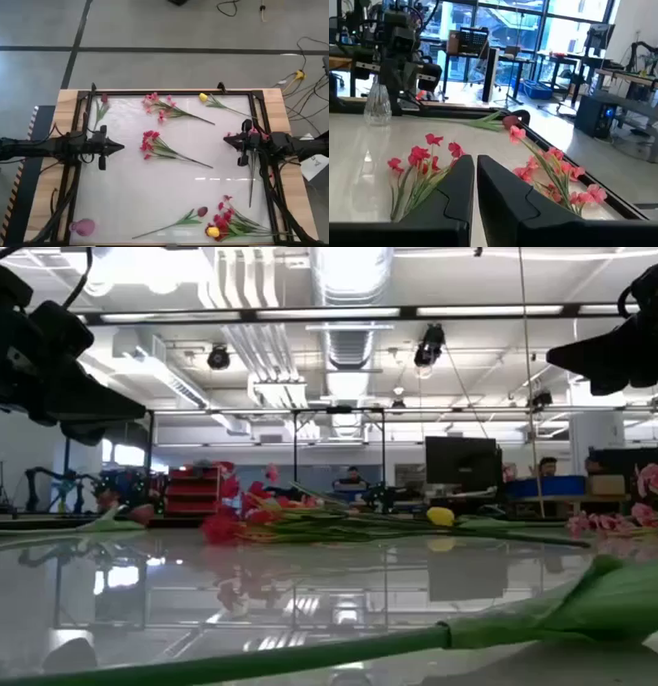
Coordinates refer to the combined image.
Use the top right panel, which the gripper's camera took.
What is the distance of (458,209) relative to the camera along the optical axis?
63mm

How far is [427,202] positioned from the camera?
0.066m

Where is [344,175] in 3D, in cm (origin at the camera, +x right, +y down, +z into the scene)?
(-24.0, 8.5, 39.8)

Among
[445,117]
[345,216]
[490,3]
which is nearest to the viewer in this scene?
[345,216]

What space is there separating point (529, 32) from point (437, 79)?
15.807 feet

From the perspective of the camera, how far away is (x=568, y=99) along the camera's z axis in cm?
507.6

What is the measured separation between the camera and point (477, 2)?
4.657m

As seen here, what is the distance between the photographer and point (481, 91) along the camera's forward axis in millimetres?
4580

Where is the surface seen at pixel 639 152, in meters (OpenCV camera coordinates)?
(1.632, 0.335, 3.231)

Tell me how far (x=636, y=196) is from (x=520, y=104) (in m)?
2.488

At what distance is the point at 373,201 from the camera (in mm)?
357

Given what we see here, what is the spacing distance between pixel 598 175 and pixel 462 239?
2.703 metres

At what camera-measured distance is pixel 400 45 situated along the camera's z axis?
528 millimetres

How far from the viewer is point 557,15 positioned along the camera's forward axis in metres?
5.094

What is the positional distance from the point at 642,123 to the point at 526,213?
12.980 feet

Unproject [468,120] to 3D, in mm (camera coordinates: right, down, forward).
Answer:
(-75, -9, 767)

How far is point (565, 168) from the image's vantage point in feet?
1.652

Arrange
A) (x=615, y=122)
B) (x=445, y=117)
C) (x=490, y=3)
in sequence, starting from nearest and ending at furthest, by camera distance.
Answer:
(x=445, y=117)
(x=615, y=122)
(x=490, y=3)

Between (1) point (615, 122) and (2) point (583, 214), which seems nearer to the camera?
(2) point (583, 214)

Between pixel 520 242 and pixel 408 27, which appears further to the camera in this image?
pixel 408 27

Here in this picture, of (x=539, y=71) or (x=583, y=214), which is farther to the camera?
(x=539, y=71)

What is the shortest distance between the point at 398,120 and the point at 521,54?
4.644m

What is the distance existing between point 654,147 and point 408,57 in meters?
3.214
